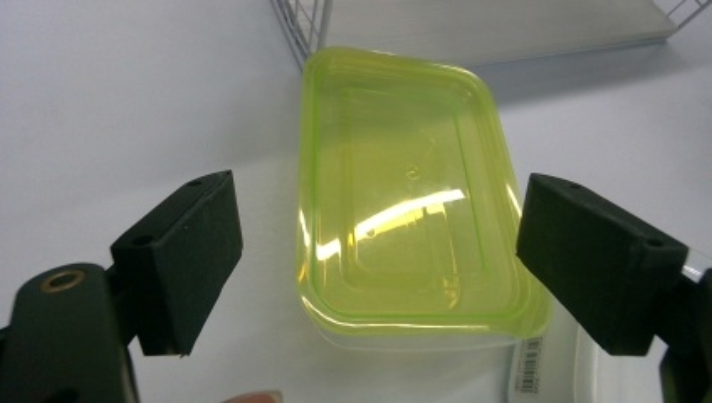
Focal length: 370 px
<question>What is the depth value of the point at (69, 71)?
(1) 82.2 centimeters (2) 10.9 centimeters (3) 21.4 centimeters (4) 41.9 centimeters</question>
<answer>3</answer>
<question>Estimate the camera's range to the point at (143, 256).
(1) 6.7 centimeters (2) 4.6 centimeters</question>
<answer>1</answer>
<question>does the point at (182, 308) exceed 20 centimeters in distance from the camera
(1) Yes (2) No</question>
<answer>2</answer>
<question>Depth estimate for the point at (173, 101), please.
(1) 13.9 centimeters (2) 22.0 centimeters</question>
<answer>2</answer>
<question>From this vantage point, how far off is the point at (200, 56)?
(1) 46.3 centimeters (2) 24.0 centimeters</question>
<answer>2</answer>
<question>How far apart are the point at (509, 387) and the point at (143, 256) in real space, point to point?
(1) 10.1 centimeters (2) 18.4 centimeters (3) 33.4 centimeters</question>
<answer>2</answer>
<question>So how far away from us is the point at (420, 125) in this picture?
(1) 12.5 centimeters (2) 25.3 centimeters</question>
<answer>2</answer>
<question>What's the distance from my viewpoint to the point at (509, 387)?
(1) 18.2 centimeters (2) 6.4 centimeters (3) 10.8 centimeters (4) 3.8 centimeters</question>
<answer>1</answer>
